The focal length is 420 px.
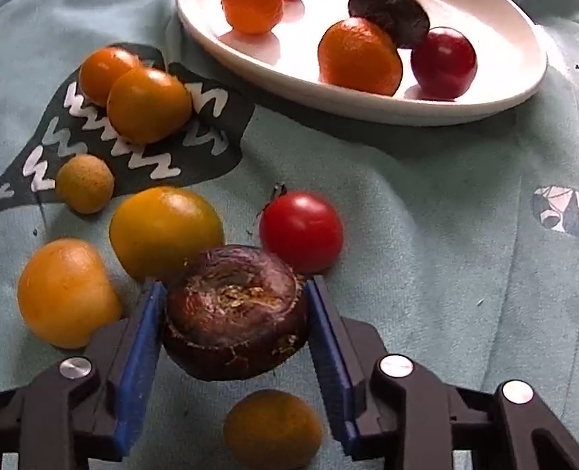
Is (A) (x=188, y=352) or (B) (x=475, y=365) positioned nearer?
(A) (x=188, y=352)

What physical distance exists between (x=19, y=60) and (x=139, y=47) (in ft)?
0.332

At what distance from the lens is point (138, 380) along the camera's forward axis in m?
0.082

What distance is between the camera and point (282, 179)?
0.176 m

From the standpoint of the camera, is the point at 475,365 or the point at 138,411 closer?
the point at 138,411

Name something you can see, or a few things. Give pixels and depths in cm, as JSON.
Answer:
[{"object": "red tomato", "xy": [301, 232], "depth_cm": 14.6}, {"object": "dark brown wrinkled fruit", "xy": [237, 324], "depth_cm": 10.3}]

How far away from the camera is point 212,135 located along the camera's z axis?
20.4 cm

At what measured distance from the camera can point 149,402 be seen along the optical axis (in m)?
0.129

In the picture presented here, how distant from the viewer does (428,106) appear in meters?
0.170

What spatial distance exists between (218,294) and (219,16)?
8.59 inches

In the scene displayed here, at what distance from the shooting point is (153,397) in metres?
0.130

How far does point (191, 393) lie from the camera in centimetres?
13.2

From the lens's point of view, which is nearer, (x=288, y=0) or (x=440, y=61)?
(x=440, y=61)

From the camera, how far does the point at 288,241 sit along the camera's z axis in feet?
0.484

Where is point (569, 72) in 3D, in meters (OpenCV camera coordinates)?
(0.222, -0.114, 0.252)

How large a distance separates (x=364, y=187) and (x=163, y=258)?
85 millimetres

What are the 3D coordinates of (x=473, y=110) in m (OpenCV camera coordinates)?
(0.087, -0.055, 0.175)
